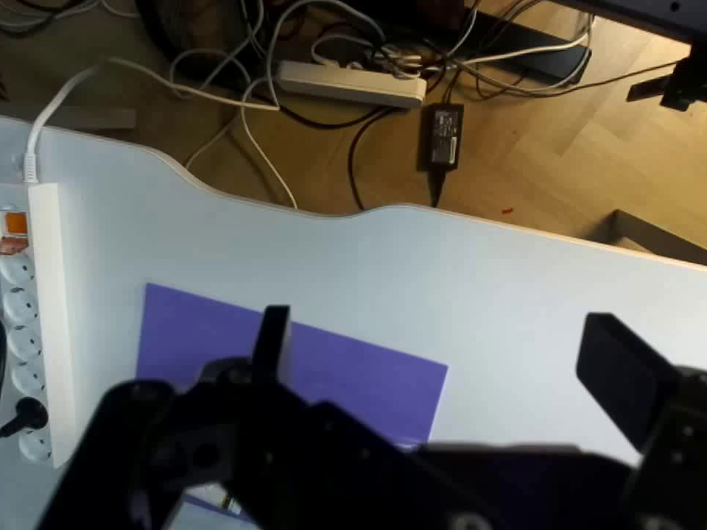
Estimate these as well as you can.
(1) Which object has the greater depth, the surface at (x=336, y=209) or the surface at (x=74, y=189)?
Solution: the surface at (x=336, y=209)
(2) What is the direct line distance between the surface at (x=158, y=101) and the surface at (x=122, y=258)?
Solution: 982 millimetres
(3) Say the depth of the surface at (x=122, y=258).
Solution: 526 millimetres
(4) What's the as-the-crow-flies distance from the surface at (x=74, y=189) to the surface at (x=336, y=209)?
Solution: 883 millimetres
(5) how far between the surface at (x=49, y=198) and the surface at (x=128, y=40)
Solution: 1030 millimetres
(6) Seen from the camera, which is farther off, the surface at (x=694, y=501) or the surface at (x=158, y=101)?
Solution: the surface at (x=158, y=101)
